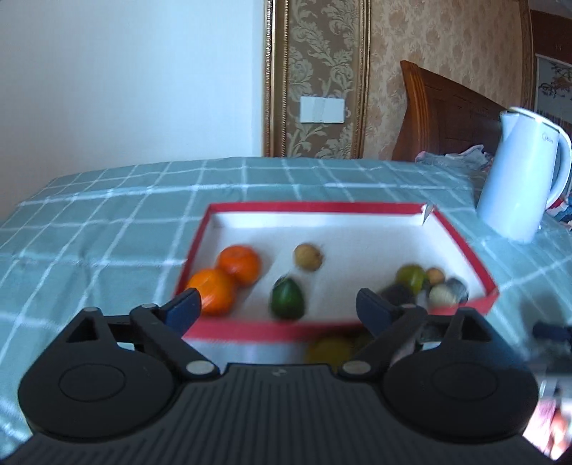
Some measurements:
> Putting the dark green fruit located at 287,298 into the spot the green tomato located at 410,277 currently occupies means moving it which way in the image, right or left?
right
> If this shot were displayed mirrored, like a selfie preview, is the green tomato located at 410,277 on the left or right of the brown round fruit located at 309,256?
left
